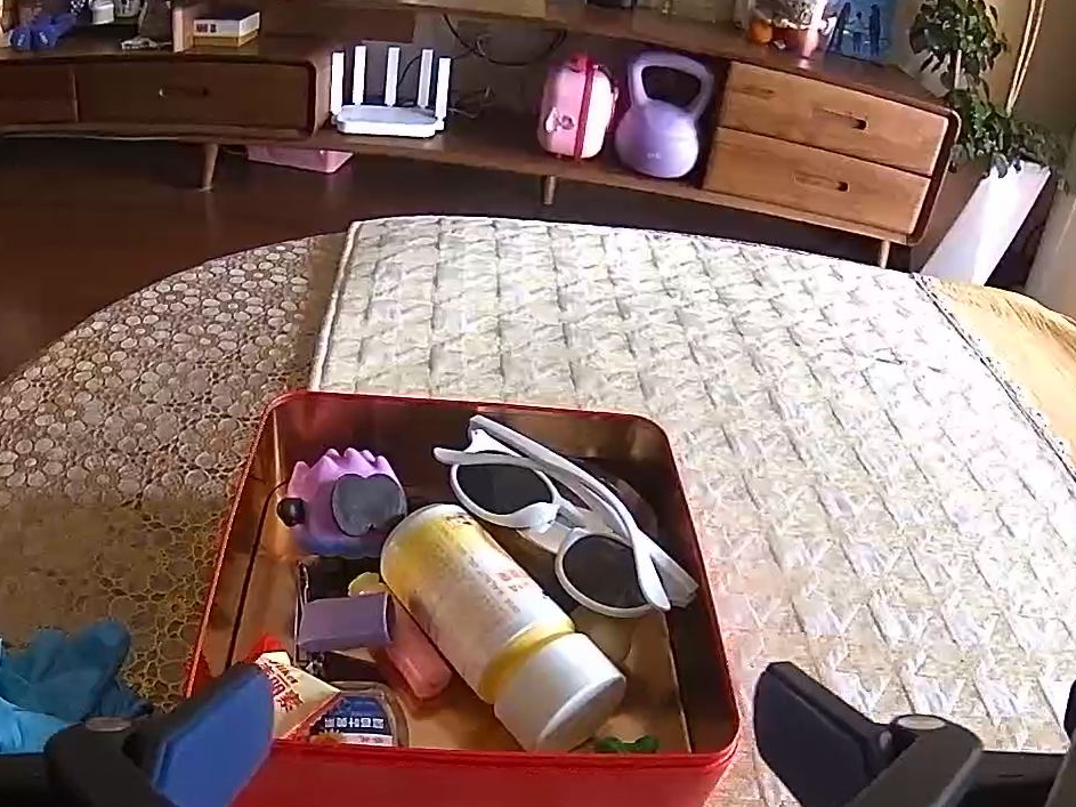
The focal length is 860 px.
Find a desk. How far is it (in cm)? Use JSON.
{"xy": [867, 441], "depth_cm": 51.6}
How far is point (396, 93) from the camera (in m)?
1.799
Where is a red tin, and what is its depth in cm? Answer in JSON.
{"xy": [468, 800], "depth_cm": 26.2}
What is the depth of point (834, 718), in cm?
11.3
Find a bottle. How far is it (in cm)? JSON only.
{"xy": [496, 623], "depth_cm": 30.5}
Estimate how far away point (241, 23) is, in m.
1.601
